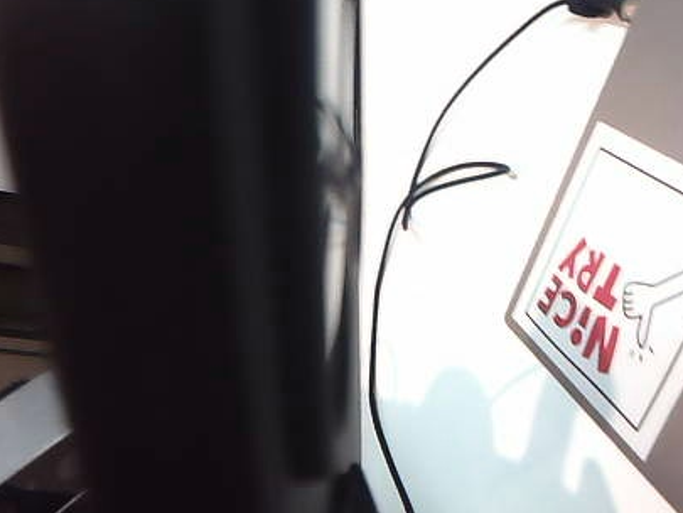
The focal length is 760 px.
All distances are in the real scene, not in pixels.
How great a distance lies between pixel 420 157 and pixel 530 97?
10.9cm

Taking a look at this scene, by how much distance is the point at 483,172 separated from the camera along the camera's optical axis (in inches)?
15.98

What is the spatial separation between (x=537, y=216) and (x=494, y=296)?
0.05 m

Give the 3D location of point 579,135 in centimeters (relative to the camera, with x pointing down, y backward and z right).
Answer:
(-5.4, -33.9, 10.7)

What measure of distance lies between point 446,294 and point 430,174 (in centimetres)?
8.1

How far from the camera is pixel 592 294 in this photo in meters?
0.29

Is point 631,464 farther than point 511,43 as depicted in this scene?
No

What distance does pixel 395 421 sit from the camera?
17.63 inches

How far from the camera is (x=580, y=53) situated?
1.136 feet

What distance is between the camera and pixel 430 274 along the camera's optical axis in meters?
0.44

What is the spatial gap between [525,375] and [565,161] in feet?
0.33

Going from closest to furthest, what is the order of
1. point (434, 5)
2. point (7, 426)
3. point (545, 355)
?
point (7, 426), point (545, 355), point (434, 5)

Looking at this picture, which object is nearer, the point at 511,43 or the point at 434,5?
the point at 511,43

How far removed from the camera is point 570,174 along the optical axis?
0.31 m

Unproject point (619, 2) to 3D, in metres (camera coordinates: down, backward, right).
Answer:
(-0.106, -0.309, 0.116)

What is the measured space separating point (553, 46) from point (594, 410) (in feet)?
0.60

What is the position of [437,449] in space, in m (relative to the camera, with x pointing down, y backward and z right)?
(0.099, -0.402, 0.050)

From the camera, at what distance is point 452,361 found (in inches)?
15.87

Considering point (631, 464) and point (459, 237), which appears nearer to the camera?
point (631, 464)

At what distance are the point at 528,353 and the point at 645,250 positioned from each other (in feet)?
0.32

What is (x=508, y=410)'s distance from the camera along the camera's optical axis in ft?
1.16

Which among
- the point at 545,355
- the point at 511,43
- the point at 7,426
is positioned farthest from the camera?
the point at 511,43

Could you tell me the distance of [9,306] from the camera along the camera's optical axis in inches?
143.07
